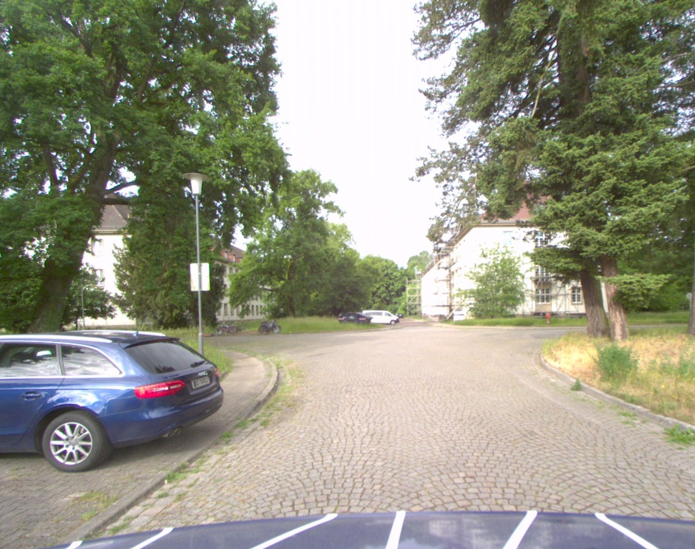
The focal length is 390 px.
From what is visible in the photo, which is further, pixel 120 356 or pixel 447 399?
pixel 447 399

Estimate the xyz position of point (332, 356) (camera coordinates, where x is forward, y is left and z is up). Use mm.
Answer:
(15338, 476, -3245)

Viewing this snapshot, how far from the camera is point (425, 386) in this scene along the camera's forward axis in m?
8.35

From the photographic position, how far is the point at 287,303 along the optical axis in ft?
221

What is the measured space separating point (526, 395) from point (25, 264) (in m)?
19.5

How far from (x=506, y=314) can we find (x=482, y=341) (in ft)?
66.1

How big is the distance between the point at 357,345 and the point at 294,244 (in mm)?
34542

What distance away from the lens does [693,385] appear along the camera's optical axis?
542 cm

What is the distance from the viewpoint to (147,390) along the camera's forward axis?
4479mm

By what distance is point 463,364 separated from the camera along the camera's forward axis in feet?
37.4

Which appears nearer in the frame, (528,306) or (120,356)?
(120,356)

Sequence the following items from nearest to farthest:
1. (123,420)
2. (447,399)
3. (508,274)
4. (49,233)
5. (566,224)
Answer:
(123,420), (447,399), (566,224), (49,233), (508,274)

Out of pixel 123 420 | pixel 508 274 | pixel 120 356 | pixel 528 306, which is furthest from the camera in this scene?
pixel 528 306

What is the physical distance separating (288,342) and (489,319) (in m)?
22.1

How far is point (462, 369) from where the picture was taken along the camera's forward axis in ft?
34.4

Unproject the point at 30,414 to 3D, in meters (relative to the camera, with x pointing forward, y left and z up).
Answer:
(4.34, 3.18, -1.45)

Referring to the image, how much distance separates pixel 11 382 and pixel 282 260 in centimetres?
4843

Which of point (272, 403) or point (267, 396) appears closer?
point (272, 403)

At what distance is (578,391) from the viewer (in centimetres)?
682

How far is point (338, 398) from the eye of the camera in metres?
7.75

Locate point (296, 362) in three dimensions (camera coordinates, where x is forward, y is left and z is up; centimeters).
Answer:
(1423, 176, -321)

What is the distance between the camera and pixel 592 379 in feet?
25.8

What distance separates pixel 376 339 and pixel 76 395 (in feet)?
63.7
